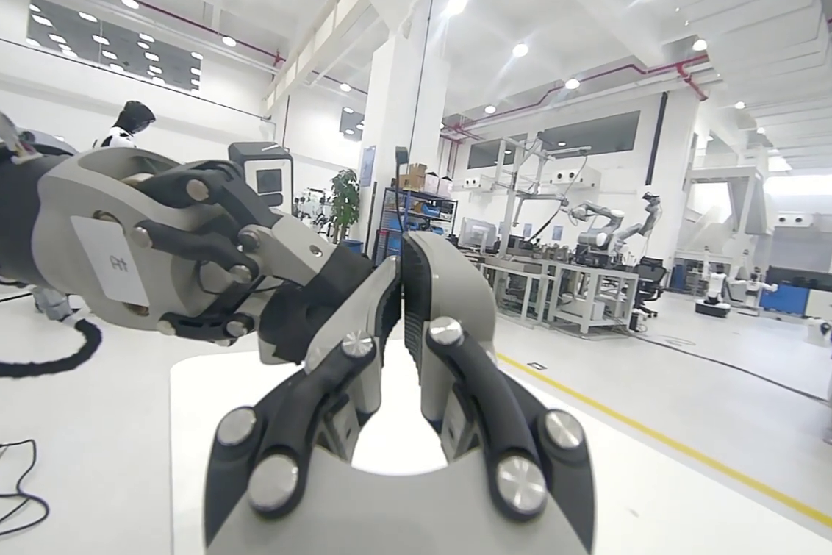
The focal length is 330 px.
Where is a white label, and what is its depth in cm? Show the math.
Position in the image: (104, 242)
Edges: (93, 218), (133, 304)
Size in the image = sqrt((133 - 93)^2 + (304 - 218)^2) = 95 px
Actual size ≈ 3.7 cm
Depth = focal length * actual size / size in the image = 330 * 3.7 / 95 = 12.9 cm
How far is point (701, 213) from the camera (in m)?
5.929
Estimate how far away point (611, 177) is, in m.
6.349
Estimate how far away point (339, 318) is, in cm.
9.4
